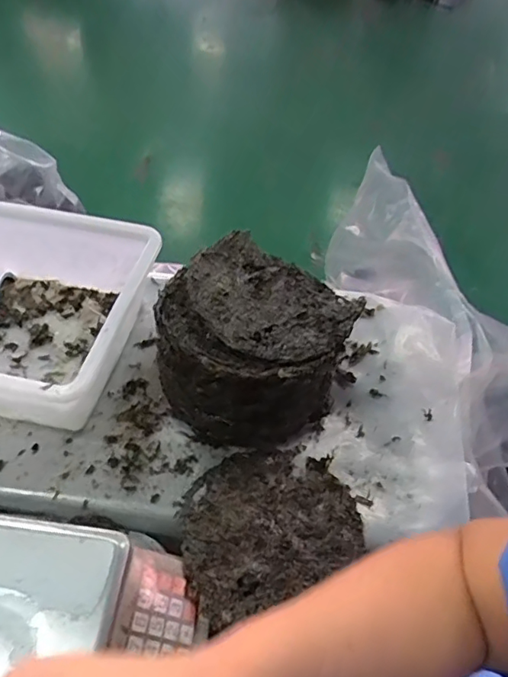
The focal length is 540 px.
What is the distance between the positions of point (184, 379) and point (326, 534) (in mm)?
222

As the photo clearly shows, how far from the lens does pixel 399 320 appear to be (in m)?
0.758

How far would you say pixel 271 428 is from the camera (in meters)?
0.594

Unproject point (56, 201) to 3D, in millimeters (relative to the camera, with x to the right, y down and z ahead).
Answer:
(-536, -372, 1463)

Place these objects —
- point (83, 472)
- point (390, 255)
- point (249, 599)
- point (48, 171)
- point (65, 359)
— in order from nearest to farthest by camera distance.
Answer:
point (249, 599)
point (83, 472)
point (65, 359)
point (390, 255)
point (48, 171)

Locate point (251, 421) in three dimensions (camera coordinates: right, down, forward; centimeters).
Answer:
(-0.3, 9.0, 58.2)

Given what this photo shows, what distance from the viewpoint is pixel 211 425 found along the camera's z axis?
0.605 m

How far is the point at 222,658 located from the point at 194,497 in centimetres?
29.9

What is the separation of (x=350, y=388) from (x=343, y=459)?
9.6 cm

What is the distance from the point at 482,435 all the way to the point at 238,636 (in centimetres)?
95.0

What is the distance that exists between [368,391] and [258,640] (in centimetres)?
45.1

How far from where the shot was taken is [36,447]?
607 mm

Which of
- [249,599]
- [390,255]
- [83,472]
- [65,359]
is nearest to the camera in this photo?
[249,599]

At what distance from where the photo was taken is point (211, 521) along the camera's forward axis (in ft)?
1.742

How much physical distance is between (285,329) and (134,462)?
22.8 centimetres

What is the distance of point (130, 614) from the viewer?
1.468 feet

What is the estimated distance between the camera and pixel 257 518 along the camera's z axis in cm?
55.3

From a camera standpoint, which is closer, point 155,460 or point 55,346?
point 155,460

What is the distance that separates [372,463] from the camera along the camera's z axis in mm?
641

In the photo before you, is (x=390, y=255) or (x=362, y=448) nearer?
(x=362, y=448)

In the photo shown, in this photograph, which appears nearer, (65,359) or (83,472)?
(83,472)

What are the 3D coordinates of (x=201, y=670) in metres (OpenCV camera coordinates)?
(-0.023, 0.149, 0.241)

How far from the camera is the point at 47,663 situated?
0.736 ft
